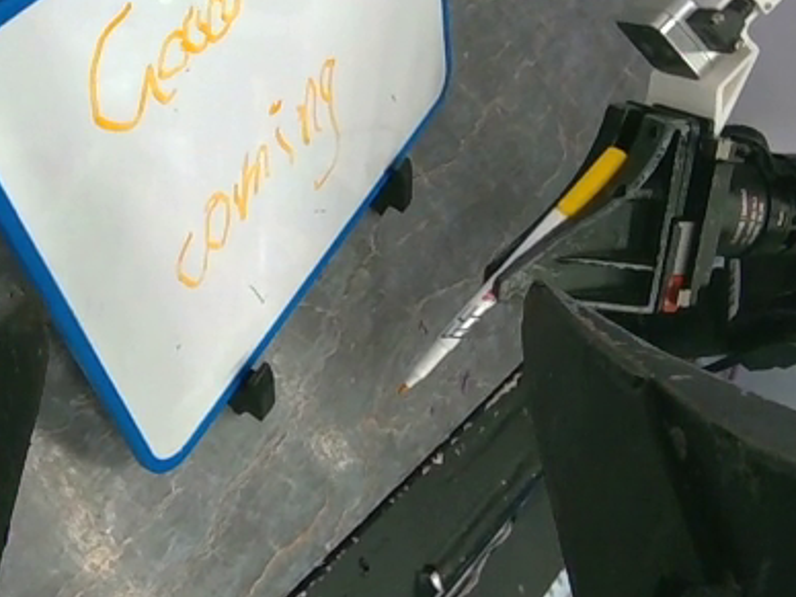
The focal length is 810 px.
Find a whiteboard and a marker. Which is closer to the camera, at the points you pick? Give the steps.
Whiteboard: pixel (173, 117), depth ≈ 28.5 cm
Marker: pixel (598, 177), depth ≈ 41.5 cm
Depths: 28.5 < 41.5
Answer: whiteboard
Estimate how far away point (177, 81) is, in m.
0.281
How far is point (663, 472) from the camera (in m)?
0.093
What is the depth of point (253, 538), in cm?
37.9
